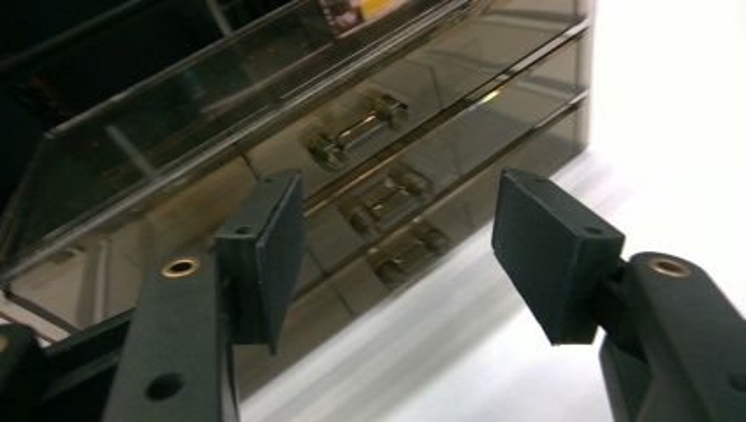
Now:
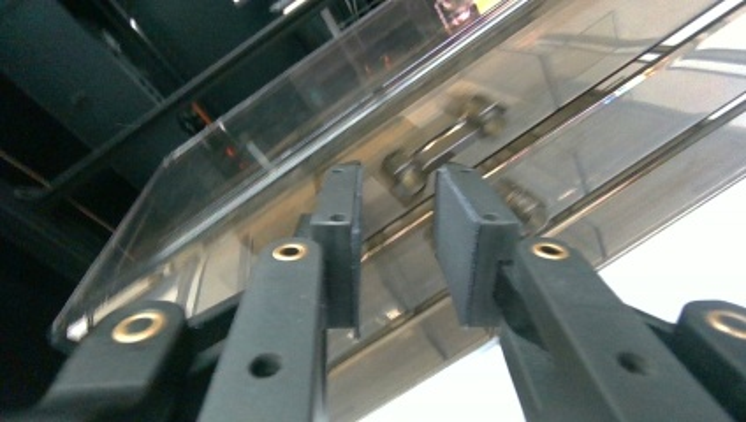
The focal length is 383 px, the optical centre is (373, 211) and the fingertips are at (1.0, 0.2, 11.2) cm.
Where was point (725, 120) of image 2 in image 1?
[546, 128]
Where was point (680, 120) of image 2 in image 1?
[518, 126]
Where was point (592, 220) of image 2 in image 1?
[463, 198]
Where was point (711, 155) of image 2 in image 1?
[538, 154]
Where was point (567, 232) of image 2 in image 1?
[445, 207]
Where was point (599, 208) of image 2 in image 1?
[468, 188]
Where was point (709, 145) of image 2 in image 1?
[537, 146]
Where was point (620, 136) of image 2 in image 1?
[482, 135]
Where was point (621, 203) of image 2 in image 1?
[484, 184]
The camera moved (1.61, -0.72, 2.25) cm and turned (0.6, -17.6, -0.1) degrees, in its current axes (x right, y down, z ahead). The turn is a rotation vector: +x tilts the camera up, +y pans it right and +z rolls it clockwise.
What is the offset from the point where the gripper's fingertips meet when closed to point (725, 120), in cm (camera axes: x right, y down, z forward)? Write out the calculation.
In image 1: (546, 128)
Lens distortion: small, but there's too little parallax to triangulate reliably
Depth ≈ 12.7 cm
Right of the camera = (x − centre x) × depth / focal length = (725 − 373) × 12.7 / 383 = 11.7 cm
Down from the camera = (y − centre y) × depth / focal length = (120 − 211) × 12.7 / 383 = -3.0 cm
From the fingertips = (right, down, depth) − fingertips = (11.7, -3.0, 12.7) − (1.0, 0.2, 11.2) = (10.7, -3.2, 1.5) cm
Between the fingers? no
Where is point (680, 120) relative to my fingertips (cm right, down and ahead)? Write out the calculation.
In image 1: (518, 126)
Lens distortion: small
Without the rotation = (518, 126) rotated by (-0.6, 17.6, 0.1) degrees = (675, 115)
Disparity in x = 675 − 680 = -5 px, too small to triangulate
Depth ≈ 12.3 cm
Right of the camera ≈ 10.0 cm
Down from the camera ≈ -3.0 cm
From the fingertips = (right, down, depth) − fingertips = (10.0, -3.0, 12.3) − (1.0, 0.2, 11.2) = (9.0, -3.2, 1.1) cm
Between the fingers? no
